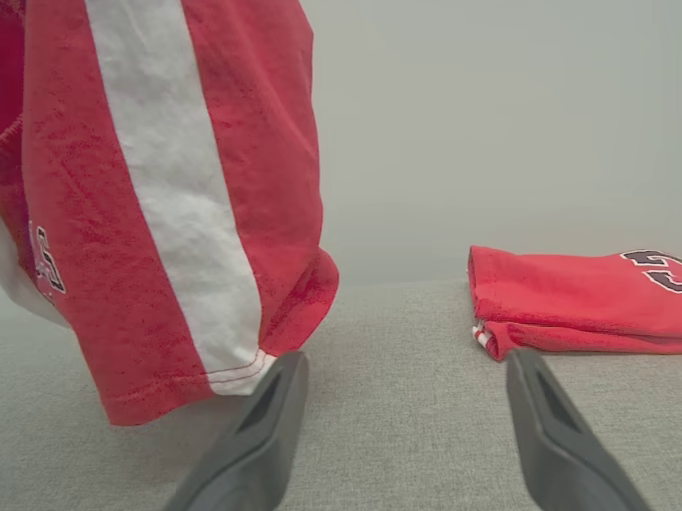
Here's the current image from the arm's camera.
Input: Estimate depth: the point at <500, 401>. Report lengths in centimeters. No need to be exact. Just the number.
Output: 28
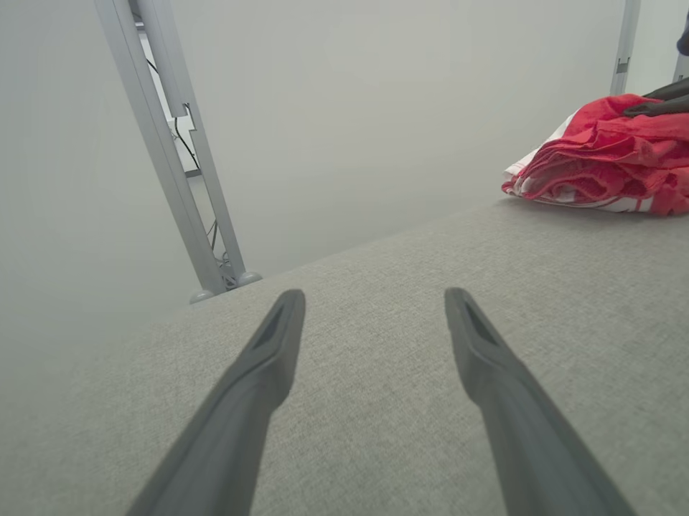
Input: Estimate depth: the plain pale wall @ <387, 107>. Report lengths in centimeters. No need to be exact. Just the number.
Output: 60
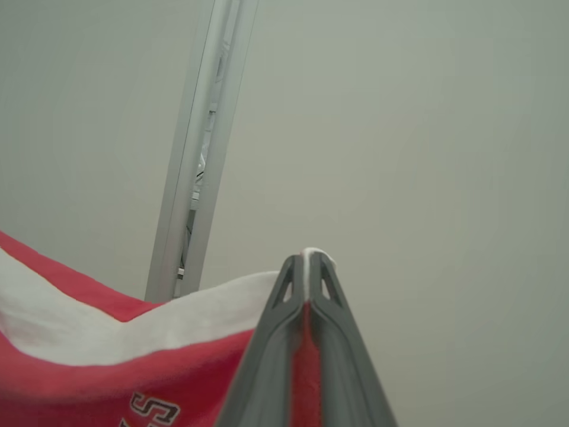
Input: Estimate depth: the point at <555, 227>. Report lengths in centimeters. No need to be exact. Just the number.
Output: 32
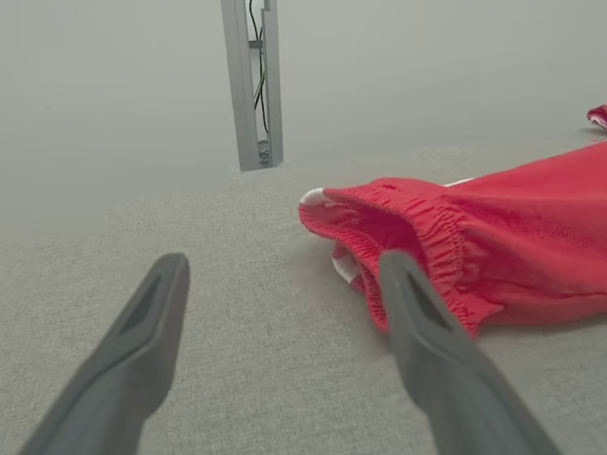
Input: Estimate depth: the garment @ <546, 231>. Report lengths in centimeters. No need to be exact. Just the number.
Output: 24
